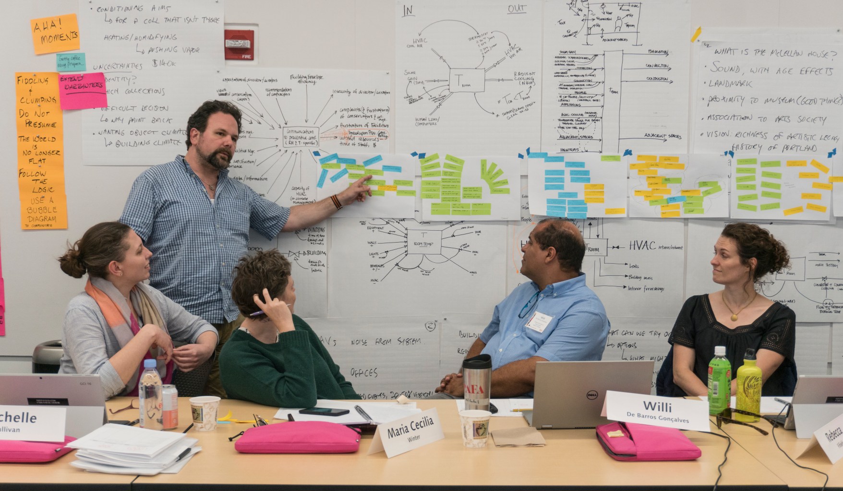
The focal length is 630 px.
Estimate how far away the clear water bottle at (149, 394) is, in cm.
199.9
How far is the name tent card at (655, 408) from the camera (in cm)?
196.5
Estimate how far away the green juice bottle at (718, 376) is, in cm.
220.3
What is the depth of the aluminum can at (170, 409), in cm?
200.0
